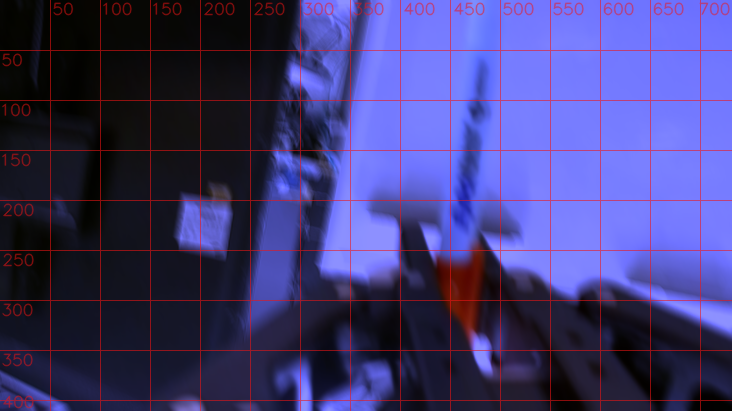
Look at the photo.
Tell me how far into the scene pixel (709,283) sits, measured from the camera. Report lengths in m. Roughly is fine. Approximately 1.02 m
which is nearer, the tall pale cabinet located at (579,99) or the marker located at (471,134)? The marker
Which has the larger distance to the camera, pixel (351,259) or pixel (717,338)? Pixel (351,259)
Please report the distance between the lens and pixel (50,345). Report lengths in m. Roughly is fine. Approximately 0.78 m
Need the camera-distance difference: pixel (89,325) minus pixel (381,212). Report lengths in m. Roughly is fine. Approximately -0.22 m
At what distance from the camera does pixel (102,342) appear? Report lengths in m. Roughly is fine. Approximately 0.74 m
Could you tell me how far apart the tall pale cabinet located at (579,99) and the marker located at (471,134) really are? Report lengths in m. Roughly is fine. Approximately 0.99 m
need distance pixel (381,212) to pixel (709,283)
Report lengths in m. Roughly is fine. Approximately 0.71 m
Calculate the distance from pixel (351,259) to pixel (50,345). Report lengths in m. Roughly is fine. Approximately 0.53 m
